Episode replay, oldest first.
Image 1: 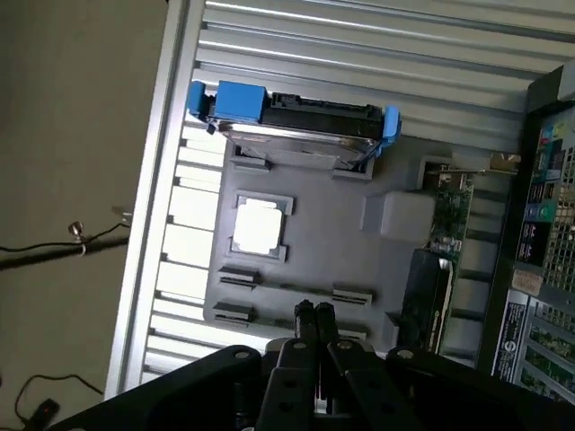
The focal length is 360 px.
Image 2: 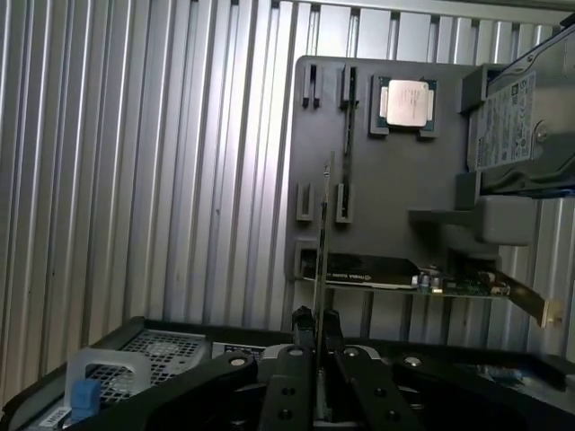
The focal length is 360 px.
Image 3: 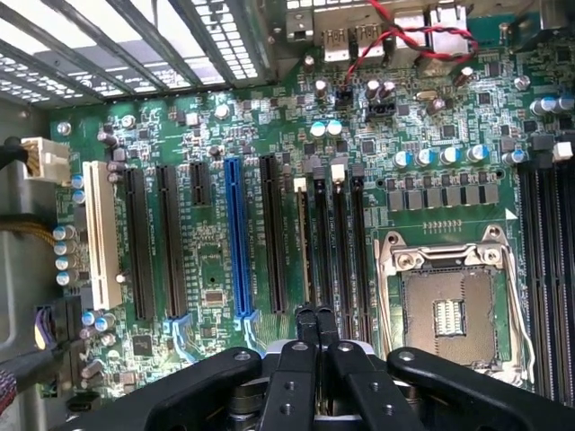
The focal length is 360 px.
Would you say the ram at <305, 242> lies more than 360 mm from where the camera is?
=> no
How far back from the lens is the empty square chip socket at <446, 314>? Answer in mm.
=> approximately 200 mm
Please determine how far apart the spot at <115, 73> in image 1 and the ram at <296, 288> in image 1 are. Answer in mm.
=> approximately 1247 mm
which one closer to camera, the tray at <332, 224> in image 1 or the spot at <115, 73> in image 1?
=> the tray at <332, 224> in image 1
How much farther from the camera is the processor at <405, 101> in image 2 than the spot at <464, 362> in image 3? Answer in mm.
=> 123 mm
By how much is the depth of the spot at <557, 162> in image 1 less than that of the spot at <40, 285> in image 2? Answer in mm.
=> 60 mm
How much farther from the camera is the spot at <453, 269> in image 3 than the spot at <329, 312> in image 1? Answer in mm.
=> 48 mm
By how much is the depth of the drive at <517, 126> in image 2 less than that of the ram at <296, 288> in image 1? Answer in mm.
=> 83 mm
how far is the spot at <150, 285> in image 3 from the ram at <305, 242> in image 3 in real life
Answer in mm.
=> approximately 97 mm
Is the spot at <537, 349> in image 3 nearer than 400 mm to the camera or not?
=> yes
